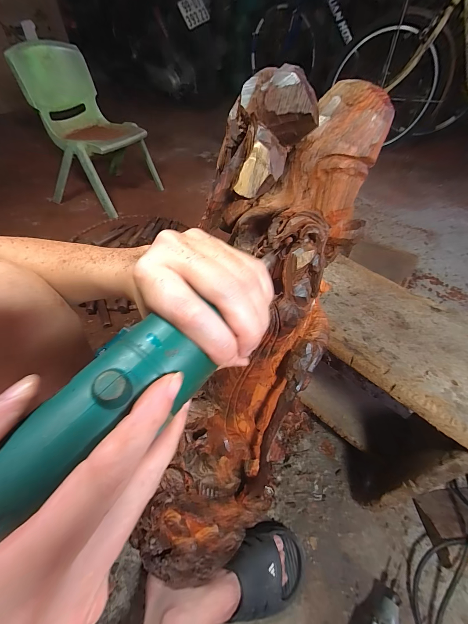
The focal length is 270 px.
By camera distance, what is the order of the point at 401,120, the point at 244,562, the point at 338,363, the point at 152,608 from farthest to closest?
the point at 401,120 → the point at 338,363 → the point at 244,562 → the point at 152,608

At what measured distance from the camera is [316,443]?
58.5cm

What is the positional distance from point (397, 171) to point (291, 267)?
1756 mm

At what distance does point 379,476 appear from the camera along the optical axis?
52.2 cm

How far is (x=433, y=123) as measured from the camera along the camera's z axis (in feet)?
5.602

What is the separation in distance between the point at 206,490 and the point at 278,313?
26.9cm

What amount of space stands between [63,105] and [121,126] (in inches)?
8.62

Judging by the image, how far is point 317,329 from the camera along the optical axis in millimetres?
275

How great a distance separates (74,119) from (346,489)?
1558mm

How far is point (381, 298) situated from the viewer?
1.495 ft

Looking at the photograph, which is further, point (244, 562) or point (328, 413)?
point (328, 413)

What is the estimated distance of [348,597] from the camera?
43.2 centimetres

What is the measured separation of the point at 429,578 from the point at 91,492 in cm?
64.8

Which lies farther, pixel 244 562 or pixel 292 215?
pixel 244 562

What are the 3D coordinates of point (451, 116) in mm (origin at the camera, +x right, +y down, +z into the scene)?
(1339, -1206, 1644)

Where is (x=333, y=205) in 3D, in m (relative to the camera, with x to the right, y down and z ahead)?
(0.084, -0.090, 0.226)

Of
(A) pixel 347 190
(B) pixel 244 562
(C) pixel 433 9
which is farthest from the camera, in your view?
(C) pixel 433 9

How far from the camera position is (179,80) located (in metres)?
2.235

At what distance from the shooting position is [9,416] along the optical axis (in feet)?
0.373

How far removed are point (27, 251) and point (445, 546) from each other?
74.2 cm

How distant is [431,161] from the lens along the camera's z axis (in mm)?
1544

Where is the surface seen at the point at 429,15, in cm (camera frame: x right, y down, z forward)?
(90.2, -137.1, 123.5)
